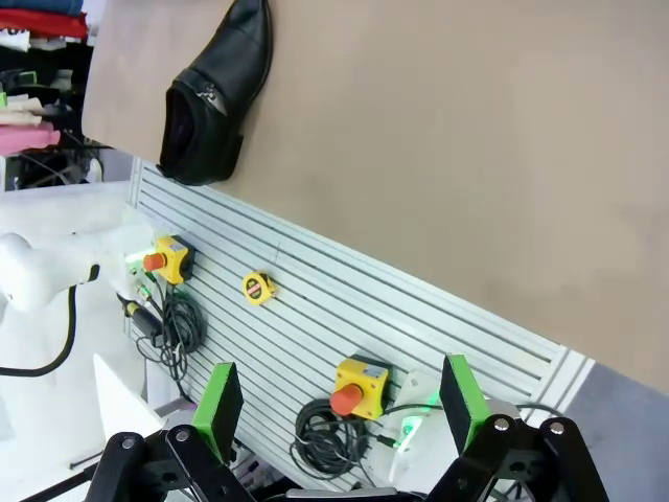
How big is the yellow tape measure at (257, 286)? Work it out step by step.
Real span ≈ 5.8 cm
Opposite edges: (249, 274), (266, 300)
Span in pixels = √((266 - 249)² + (300 - 274)²) = 31 px
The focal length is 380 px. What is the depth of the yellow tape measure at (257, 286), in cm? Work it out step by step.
Depth = focal length × real span / span in pixels = 380 × 5.8 / 31 = 71.1 cm
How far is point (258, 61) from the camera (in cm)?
42.4
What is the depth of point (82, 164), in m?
2.699
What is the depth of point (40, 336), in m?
1.507
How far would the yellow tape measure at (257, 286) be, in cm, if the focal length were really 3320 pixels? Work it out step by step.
Depth = focal length × real span / span in pixels = 3320 × 5.8 / 31 = 621.2 cm
